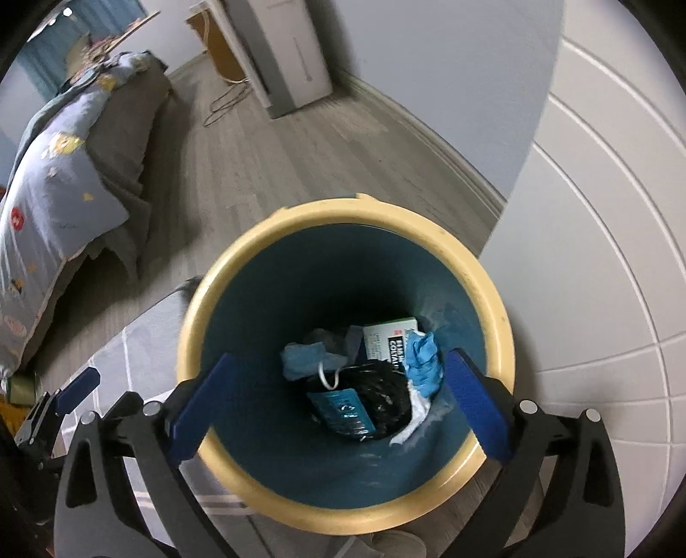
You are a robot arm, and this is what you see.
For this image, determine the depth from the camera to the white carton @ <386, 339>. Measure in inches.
About 13.0 in.
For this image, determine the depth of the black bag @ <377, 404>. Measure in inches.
About 11.9 in.
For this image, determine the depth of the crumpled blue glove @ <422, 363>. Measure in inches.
About 11.3 in.
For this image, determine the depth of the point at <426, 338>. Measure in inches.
About 11.6 in.
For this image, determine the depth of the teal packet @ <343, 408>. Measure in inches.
About 11.8 in.
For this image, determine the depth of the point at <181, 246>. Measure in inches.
About 24.2 in.
